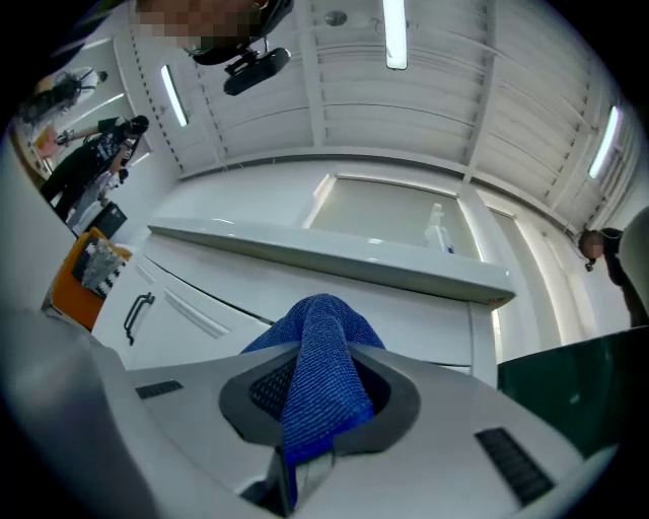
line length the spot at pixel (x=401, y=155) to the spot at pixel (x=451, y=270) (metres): 2.06
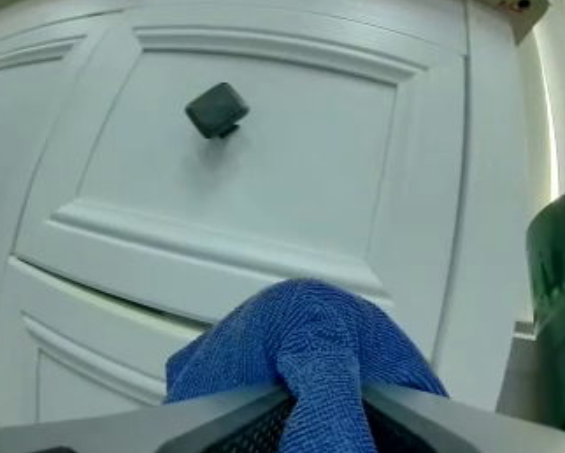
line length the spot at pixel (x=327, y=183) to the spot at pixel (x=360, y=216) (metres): 0.03
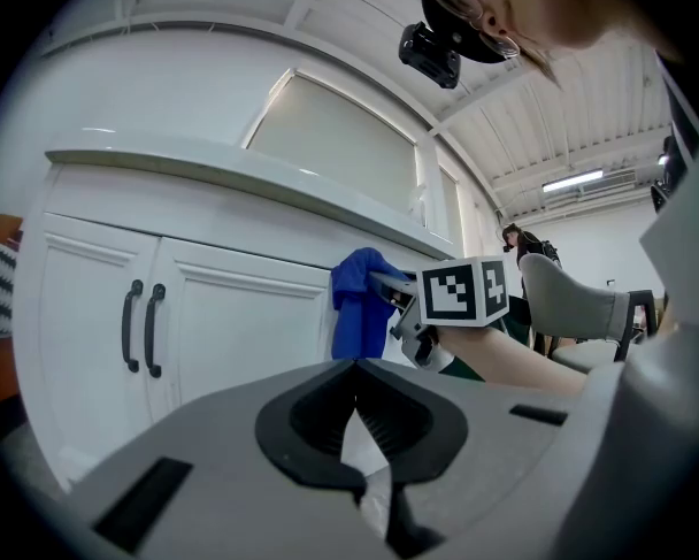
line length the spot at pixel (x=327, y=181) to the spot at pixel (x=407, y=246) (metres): 0.26
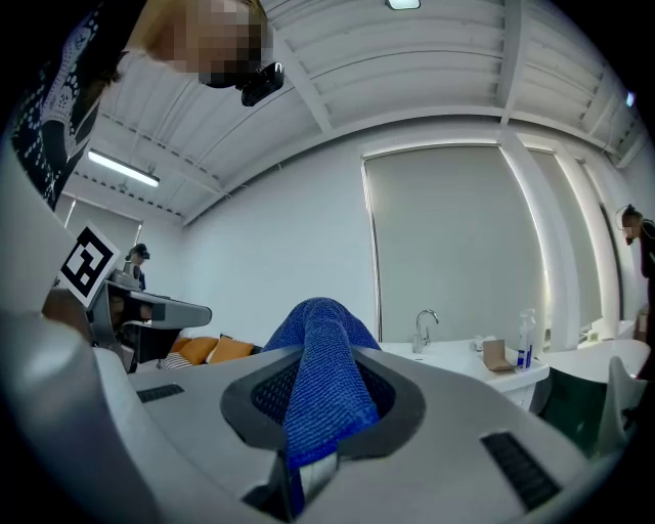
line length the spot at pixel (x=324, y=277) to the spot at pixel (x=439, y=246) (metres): 0.95
